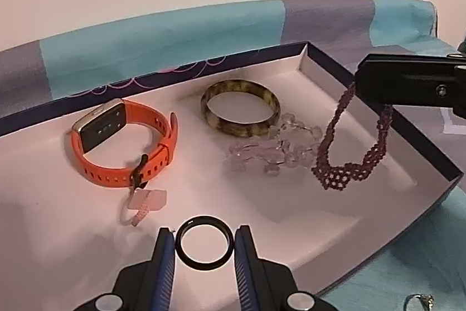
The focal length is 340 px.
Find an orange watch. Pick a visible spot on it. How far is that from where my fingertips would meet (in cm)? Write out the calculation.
Where the fingertips would meet: at (201, 239), depth ~ 13.1 cm
Orange watch: at (105, 120), depth ~ 22.5 cm
Ahead = object depth - fingertip depth = 22.5 - 13.1 = 9.4 cm
Right of the fingertips ~ -6.5 cm
Down from the fingertips ~ -5.4 cm
Total distance = sqrt(ahead**2 + right**2 + down**2) = sqrt(9.4**2 + (-6.5)**2 + (-5.4)**2) = 12.6 cm
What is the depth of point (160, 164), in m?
0.21
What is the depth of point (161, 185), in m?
0.21
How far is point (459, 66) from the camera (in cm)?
10.2
